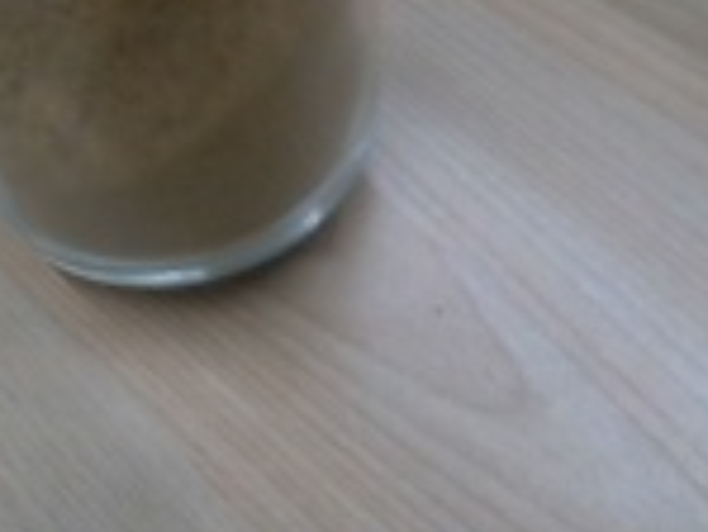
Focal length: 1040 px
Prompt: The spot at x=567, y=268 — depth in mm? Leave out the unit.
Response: 158

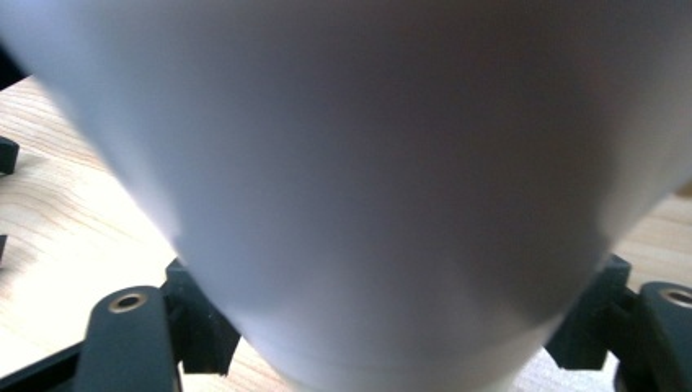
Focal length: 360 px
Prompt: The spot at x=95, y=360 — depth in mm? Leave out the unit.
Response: 54

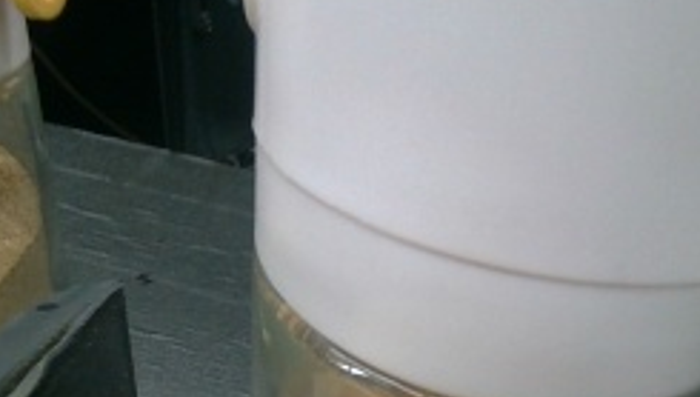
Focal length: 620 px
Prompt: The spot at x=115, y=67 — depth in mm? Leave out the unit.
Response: 1673

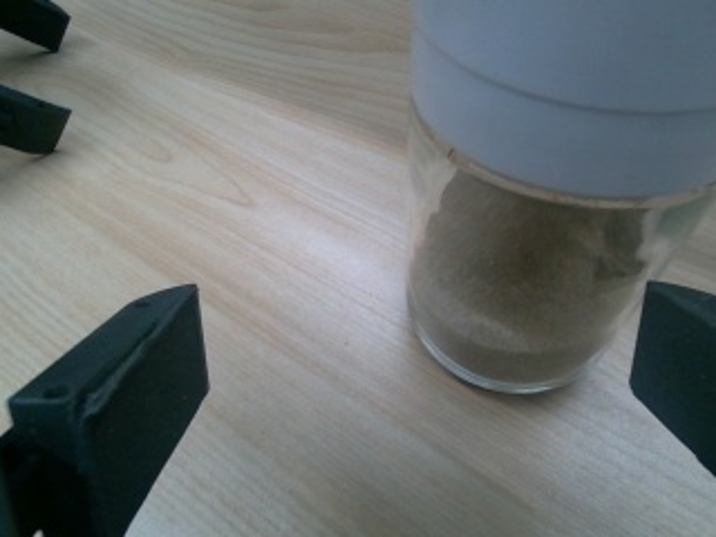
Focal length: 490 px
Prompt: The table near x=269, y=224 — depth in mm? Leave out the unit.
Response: 198

